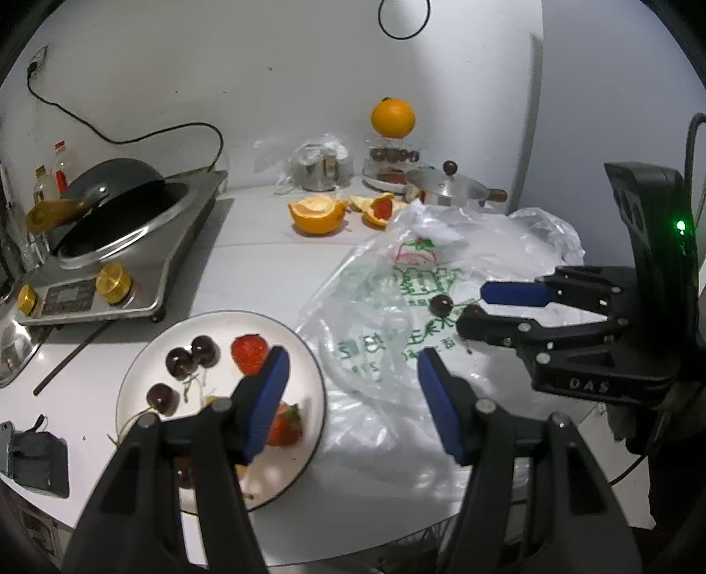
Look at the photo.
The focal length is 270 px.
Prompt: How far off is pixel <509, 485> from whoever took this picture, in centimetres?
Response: 4.2 centimetres

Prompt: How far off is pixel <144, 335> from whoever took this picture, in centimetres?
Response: 24.7 centimetres

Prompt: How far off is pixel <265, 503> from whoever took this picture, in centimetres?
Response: 11.6 centimetres

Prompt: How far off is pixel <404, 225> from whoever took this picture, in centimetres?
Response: 27.4 centimetres

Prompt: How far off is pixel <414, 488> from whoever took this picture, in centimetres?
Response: 15.0 centimetres

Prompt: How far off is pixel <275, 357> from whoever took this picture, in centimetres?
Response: 10.7 centimetres

